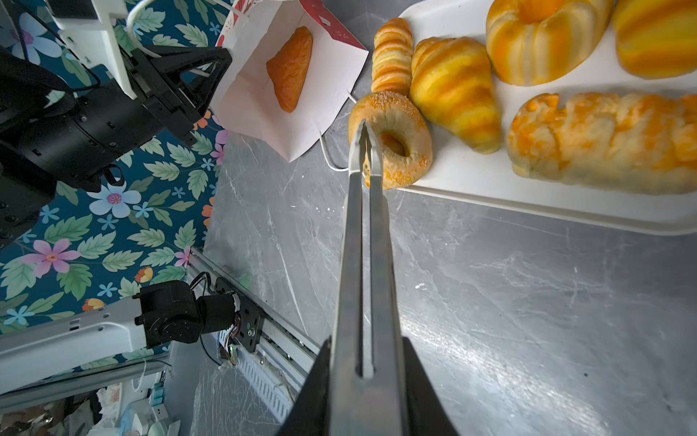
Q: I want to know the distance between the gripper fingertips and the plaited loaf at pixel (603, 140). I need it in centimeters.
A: 18.9 cm
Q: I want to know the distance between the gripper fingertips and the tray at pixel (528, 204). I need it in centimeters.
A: 19.7 cm
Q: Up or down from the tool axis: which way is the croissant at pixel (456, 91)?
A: up
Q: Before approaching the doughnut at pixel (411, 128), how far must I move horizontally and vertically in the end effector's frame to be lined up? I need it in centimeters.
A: right: 5.0 cm; up: 4.6 cm
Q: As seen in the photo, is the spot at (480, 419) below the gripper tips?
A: yes
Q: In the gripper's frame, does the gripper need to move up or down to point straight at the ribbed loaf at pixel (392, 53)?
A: up
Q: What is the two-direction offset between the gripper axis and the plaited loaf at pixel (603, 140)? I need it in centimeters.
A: right: 15.4 cm; up: 5.5 cm
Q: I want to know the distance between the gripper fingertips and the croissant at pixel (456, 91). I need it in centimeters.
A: 22.0 cm
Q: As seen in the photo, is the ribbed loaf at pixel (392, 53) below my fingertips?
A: no
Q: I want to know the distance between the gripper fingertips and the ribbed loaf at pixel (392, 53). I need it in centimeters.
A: 30.2 cm
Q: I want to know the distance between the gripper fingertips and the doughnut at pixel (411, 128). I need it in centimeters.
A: 20.3 cm
